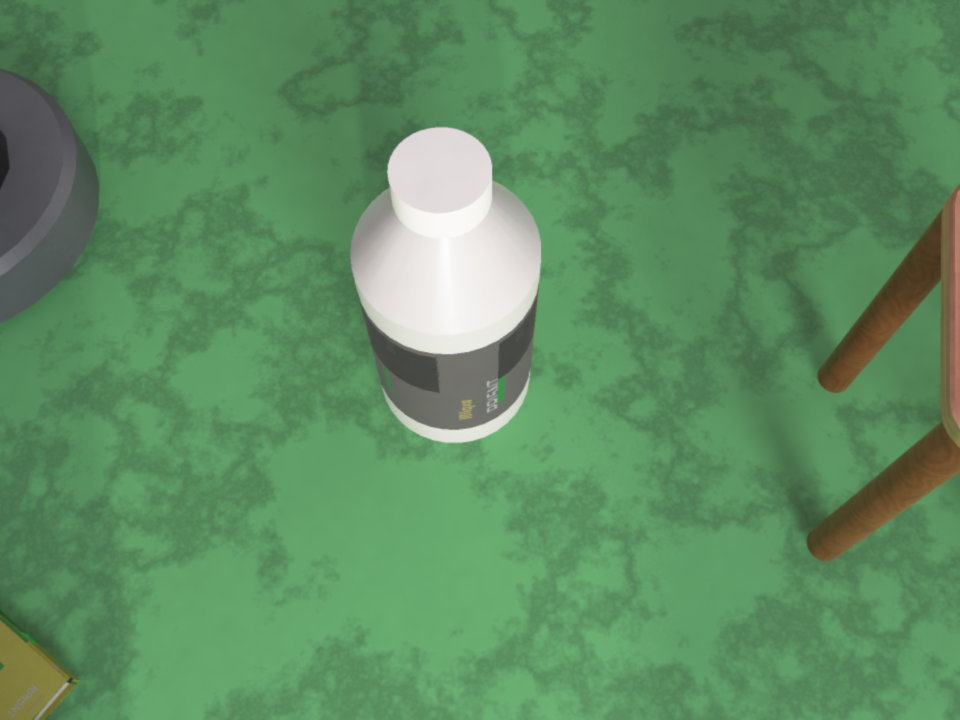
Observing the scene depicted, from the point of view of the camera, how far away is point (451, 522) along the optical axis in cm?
37.6

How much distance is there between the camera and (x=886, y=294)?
332 millimetres

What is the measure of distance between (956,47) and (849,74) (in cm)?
5.8

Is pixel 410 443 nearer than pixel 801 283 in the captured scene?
Yes

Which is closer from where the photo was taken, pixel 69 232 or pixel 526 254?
pixel 526 254

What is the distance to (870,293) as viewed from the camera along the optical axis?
1.371 ft

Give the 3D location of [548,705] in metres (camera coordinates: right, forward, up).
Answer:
(0.025, 0.347, -0.126)

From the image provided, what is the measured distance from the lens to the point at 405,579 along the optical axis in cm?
36.7

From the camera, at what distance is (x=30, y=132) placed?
41.4cm

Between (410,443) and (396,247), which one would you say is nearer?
(396,247)

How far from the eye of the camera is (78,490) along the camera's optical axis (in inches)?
15.07

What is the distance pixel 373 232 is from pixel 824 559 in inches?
8.40

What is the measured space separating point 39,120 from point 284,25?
0.133 m

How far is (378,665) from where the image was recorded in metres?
0.354

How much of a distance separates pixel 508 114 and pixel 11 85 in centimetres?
22.5

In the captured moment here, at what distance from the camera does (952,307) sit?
0.871 ft

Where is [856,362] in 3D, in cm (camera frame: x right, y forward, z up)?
(14.6, 37.1, -0.1)
